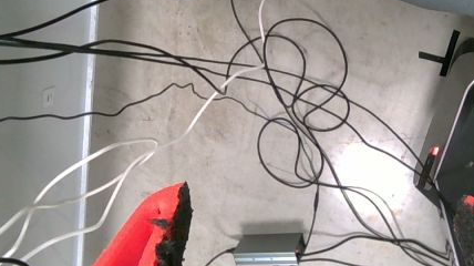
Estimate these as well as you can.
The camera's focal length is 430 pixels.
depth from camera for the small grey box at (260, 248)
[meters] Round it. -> Roughly 1.38 m from the viewpoint.
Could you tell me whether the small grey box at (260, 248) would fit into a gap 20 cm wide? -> yes
